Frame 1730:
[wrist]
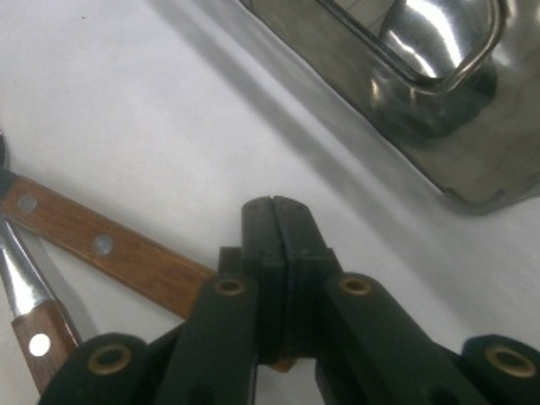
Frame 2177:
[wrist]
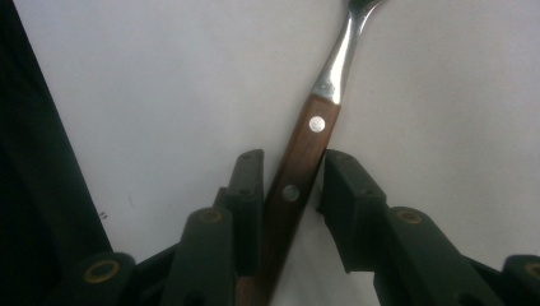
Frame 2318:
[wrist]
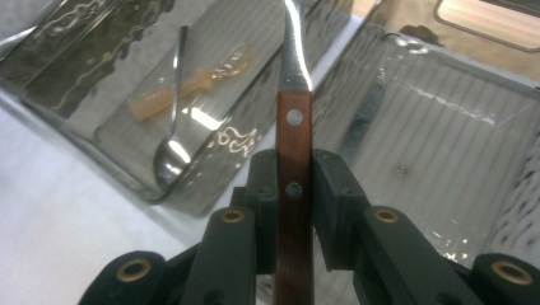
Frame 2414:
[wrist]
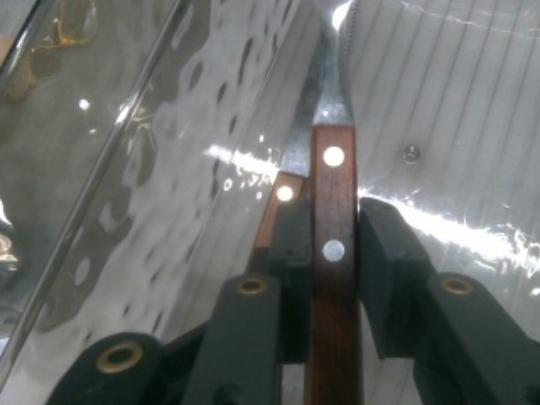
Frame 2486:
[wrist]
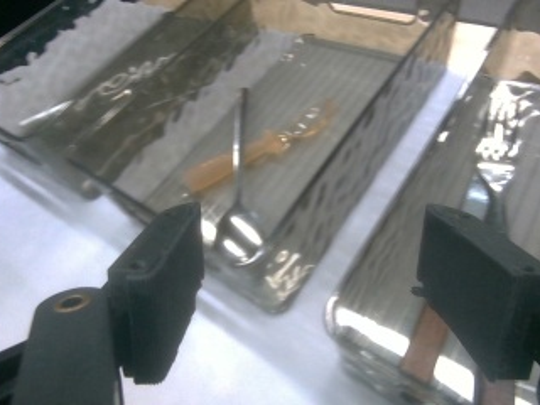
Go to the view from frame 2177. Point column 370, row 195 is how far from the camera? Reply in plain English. The estimated depth of point column 370, row 195 from the camera is 6.9 cm.
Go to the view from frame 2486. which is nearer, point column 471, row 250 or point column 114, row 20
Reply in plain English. Of point column 471, row 250 and point column 114, row 20, the shallower in depth is point column 471, row 250.
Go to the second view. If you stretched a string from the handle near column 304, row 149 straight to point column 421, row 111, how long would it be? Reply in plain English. A straight line from the handle near column 304, row 149 to point column 421, row 111 would be 5.5 cm long.
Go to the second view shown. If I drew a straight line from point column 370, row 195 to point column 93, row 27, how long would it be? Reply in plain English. The estimated distance from point column 93, row 27 to point column 370, row 195 is 12.3 cm.
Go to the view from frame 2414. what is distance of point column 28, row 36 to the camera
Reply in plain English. The range from the camera to point column 28, row 36 is 10.6 cm.
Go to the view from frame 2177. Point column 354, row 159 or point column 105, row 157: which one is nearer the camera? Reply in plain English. Comparing point column 354, row 159 with point column 105, row 157, the nearer to the camera is point column 354, row 159.
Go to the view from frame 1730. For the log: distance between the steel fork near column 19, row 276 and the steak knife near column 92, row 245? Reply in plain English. The steel fork near column 19, row 276 and the steak knife near column 92, row 245 are 3.1 cm apart.
